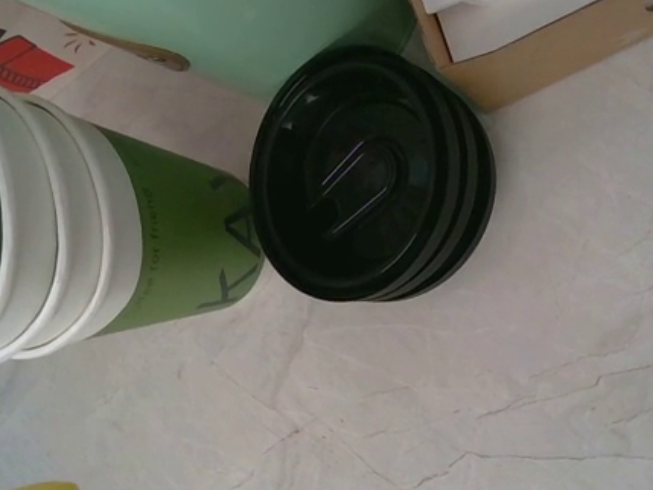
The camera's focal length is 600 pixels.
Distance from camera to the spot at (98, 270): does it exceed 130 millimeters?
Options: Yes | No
Yes

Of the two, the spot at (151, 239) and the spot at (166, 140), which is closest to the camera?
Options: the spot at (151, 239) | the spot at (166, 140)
the spot at (151, 239)

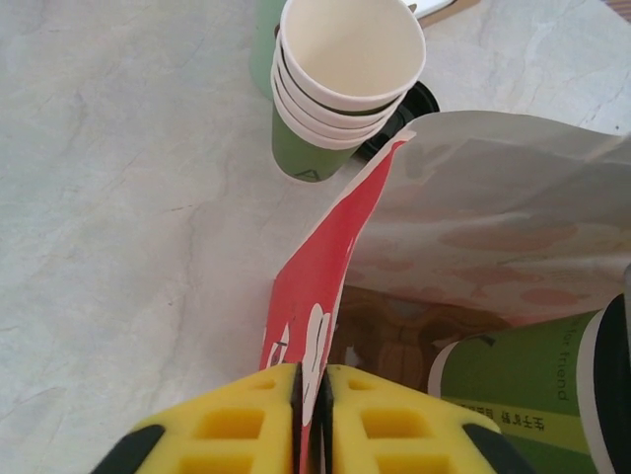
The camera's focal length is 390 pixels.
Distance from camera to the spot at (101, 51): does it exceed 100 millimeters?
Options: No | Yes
Yes

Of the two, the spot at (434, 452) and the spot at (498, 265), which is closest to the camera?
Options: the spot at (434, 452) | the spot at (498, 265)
the spot at (434, 452)

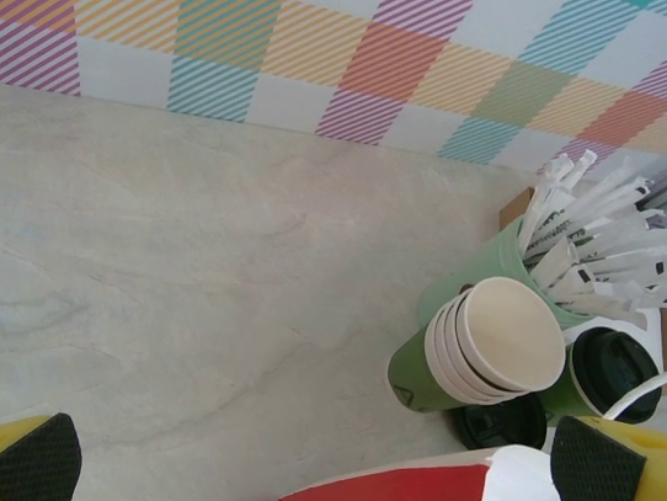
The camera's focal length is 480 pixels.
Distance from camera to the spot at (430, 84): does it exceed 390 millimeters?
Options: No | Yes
Yes

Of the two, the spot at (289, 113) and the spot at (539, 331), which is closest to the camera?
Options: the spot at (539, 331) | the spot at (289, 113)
the spot at (539, 331)

